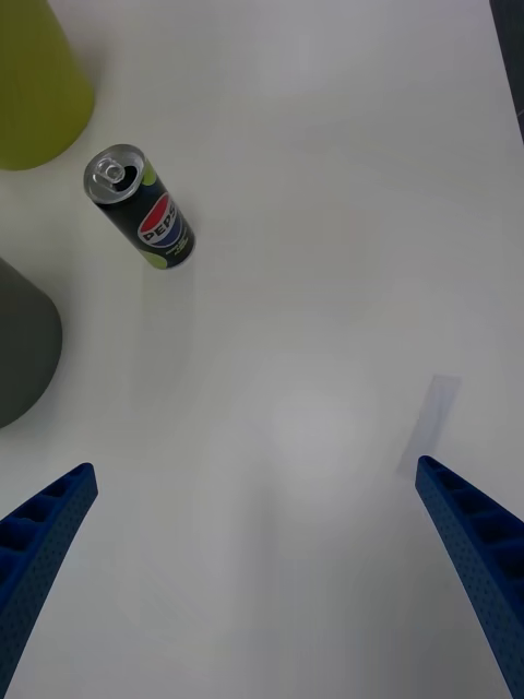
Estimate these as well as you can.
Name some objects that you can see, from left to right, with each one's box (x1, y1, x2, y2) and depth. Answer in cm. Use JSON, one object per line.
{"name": "dark gray cup", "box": [0, 259, 62, 427], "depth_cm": 36.9}
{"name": "yellow-green cup", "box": [0, 0, 94, 169], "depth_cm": 43.9}
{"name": "black Pepsi can", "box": [84, 144, 194, 269], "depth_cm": 31.7}
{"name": "clear tape strip", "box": [396, 375, 462, 479], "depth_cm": 32.9}

